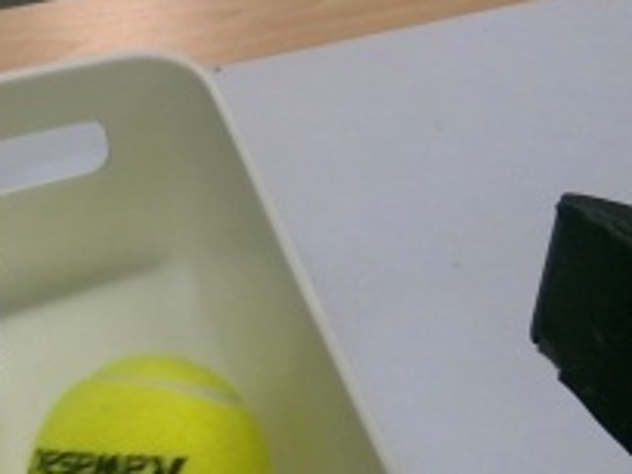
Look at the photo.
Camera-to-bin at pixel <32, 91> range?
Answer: 7.3 inches.
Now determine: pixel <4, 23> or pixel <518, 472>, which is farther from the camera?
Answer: Pixel <4, 23>.
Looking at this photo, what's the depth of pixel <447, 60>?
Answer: 14.4 inches.
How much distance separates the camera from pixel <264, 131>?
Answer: 12.4 inches.
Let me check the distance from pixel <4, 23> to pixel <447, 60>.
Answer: 9.3 inches.
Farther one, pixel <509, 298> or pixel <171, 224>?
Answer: Pixel <509, 298>.
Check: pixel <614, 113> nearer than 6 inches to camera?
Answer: No.
